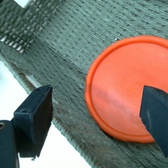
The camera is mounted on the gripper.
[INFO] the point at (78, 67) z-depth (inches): 11.4
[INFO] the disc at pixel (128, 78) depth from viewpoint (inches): 8.8
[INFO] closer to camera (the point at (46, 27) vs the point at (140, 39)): point at (140, 39)
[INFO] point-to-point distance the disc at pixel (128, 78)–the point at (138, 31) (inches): 3.6
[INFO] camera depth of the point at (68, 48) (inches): 12.4
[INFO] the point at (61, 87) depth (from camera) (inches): 11.5
